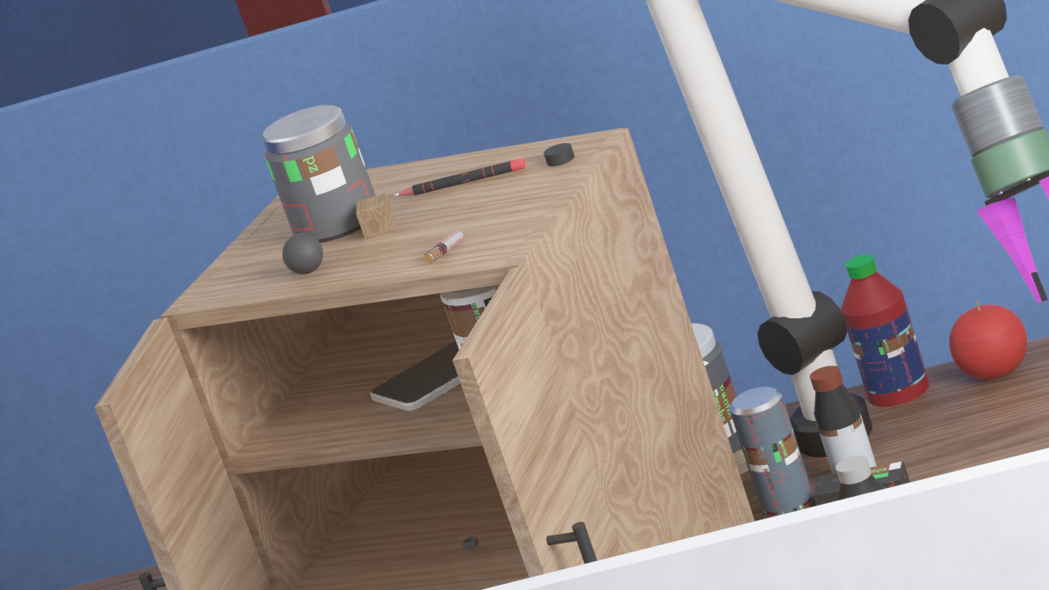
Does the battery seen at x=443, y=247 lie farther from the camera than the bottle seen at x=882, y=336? No.
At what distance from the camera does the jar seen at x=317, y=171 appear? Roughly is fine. Approximately 10 ft.
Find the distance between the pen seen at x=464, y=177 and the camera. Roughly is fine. Approximately 10 ft.
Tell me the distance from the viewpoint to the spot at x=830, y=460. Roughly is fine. Approximately 11 ft.
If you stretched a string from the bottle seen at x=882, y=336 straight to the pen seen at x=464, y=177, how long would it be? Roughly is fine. Approximately 2 ft.
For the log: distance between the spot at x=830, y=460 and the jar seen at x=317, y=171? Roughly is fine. Approximately 2 ft.
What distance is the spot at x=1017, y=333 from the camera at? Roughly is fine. Approximately 11 ft.
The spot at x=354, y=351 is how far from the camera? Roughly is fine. Approximately 10 ft.
